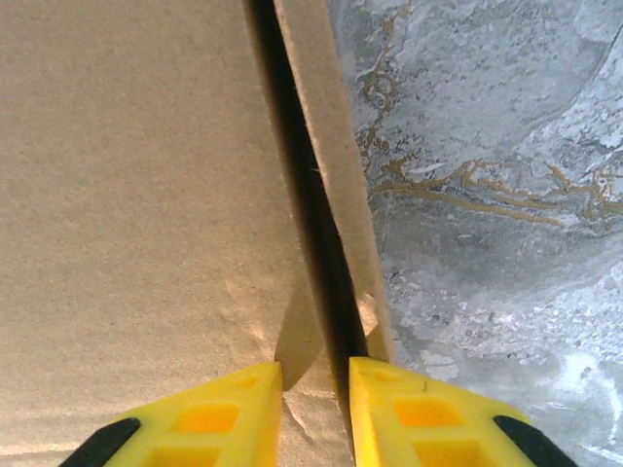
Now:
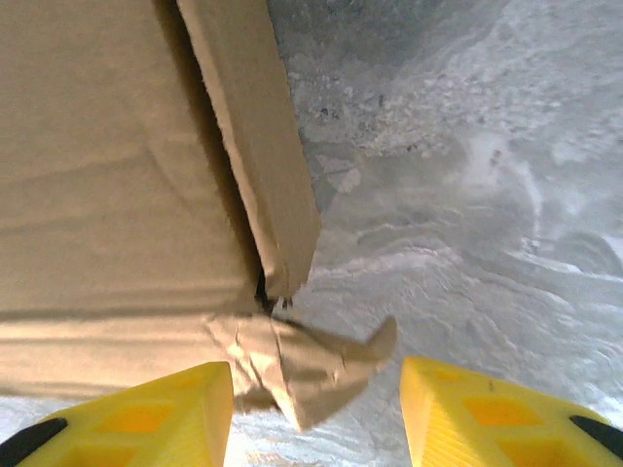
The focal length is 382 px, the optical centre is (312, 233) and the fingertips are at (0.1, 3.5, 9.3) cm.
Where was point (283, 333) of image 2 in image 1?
out of view
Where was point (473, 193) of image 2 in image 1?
[560, 396]
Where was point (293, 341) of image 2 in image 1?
out of view
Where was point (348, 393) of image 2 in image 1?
out of view
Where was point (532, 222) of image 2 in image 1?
[611, 425]
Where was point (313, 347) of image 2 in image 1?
out of view
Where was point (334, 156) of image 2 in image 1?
[437, 352]
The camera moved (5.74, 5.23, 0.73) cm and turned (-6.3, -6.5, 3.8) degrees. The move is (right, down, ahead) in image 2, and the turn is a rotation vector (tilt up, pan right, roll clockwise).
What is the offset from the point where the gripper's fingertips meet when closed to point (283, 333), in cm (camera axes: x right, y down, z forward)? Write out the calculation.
In image 1: out of view, so can't triangulate
Estimated depth ≈ 10.1 cm
Right of the camera = (x − centre x) × depth / focal length = (283 − 312) × 10.1 / 382 = -0.8 cm
Down from the camera = (y − centre y) × depth / focal length = (333 − 233) × 10.1 / 382 = 2.6 cm
From the fingertips = (right, down, depth) − fingertips = (-0.8, 2.6, 10.1) − (0.1, 3.5, 9.3) = (-0.9, -0.9, 0.8) cm
Would closing now pinch that exact spot? maybe
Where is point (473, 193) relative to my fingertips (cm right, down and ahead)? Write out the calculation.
In image 1: (560, 396)
Lens distortion: small
Corrected for the turn = (560, 396) rotated by (6.3, 6.5, -3.8) degrees = (625, 341)
Parallax in x = 625 − 473 = 152 px
Pixels from centre = 625 − 312 = 313 px
Depth = (focal length × move right − pixels from centre × move ahead) / parallax = (382 × 5.74 − 313 × 0.73) / 152 = (2192.68 − 228.49) / 152 = 1964.19 / 152 = 12.9 cm
Right of the camera = (x − centre x) × depth / focal length = (473 − 312) × 12.9 / 382 = 5.4 cm
Down from the camera = (y − centre y) × depth / focal length = (193 − 233) × 12.9 / 382 = -1.4 cm
From the fingertips = (right, down, depth) − fingertips = (5.4, -1.4, 12.9) − (0.1, 3.5, 9.3) = (5.3, -4.9, 3.6) cm
Would closing now pinch that exact spot? no
